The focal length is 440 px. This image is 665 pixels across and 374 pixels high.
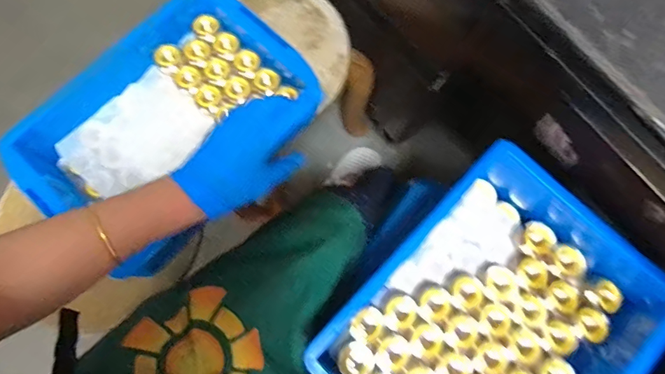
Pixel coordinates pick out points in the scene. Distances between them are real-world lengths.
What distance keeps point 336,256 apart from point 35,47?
1.241 metres

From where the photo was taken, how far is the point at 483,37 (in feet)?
2.796

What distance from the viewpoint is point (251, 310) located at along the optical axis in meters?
0.525

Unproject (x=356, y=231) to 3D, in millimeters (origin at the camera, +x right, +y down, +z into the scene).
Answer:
(29, 55, 566)

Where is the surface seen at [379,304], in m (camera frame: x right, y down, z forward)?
(0.056, 0.143, 0.557)

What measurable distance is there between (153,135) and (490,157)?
44.7 centimetres

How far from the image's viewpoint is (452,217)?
61.2 cm

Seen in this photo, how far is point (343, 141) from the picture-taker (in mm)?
1034

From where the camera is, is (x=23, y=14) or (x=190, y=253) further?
(x=23, y=14)

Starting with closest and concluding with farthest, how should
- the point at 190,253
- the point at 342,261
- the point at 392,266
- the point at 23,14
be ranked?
the point at 392,266 → the point at 342,261 → the point at 190,253 → the point at 23,14

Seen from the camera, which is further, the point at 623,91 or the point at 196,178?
the point at 196,178

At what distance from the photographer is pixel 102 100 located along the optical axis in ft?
1.952

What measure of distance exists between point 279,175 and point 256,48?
265mm

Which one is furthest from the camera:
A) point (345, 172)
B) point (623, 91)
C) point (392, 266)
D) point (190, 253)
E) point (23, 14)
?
point (23, 14)

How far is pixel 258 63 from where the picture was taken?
2.007 ft

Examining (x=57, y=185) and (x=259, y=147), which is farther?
(x=57, y=185)

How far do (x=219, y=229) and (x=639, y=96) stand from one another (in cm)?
55.3

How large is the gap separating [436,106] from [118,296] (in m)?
0.691

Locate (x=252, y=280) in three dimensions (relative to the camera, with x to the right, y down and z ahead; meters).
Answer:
(-0.098, 0.111, 0.537)

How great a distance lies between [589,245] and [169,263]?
1.812 feet

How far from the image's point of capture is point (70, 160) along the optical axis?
1.944ft

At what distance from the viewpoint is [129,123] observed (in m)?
0.608

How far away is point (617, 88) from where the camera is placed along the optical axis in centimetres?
34.5
